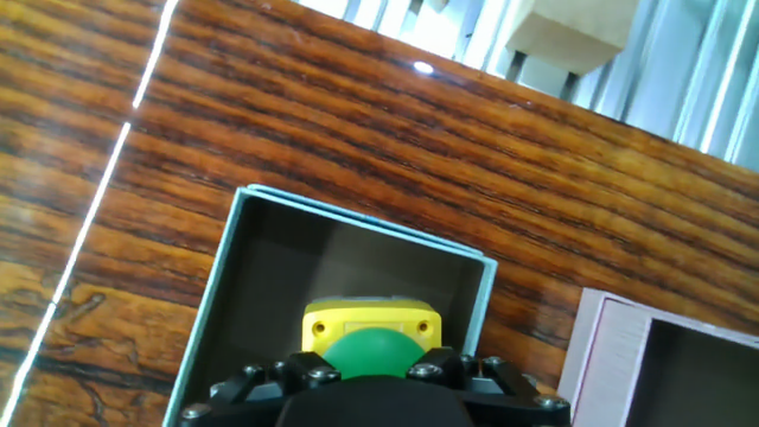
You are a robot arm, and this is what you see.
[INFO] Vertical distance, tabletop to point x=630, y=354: 3 inches.
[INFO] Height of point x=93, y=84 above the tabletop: 0 inches.
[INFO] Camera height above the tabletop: 14 inches.
